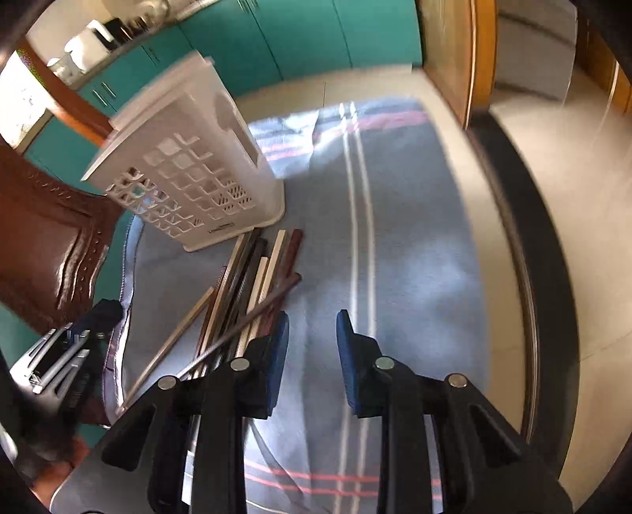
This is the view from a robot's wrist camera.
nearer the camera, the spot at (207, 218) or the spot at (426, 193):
the spot at (426, 193)
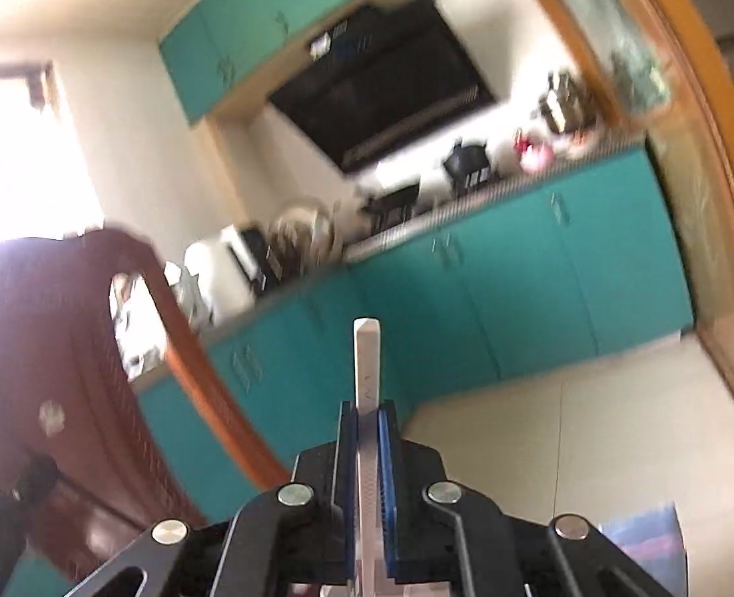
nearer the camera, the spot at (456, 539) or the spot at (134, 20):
the spot at (456, 539)
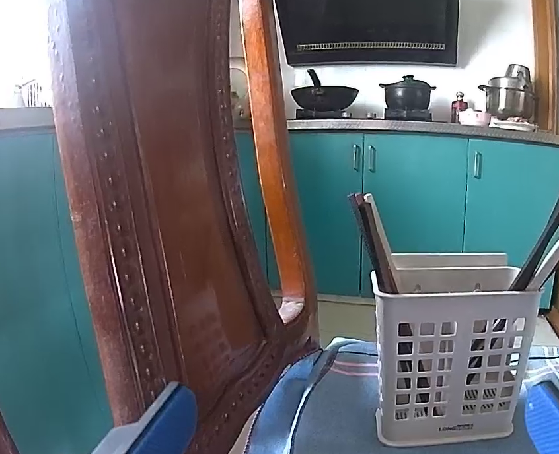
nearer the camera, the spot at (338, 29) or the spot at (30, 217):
the spot at (30, 217)
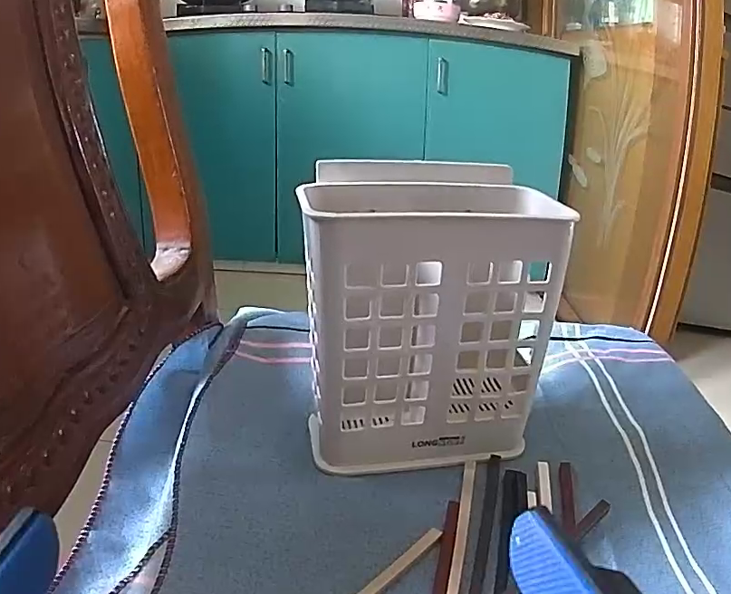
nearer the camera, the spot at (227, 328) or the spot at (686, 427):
the spot at (686, 427)
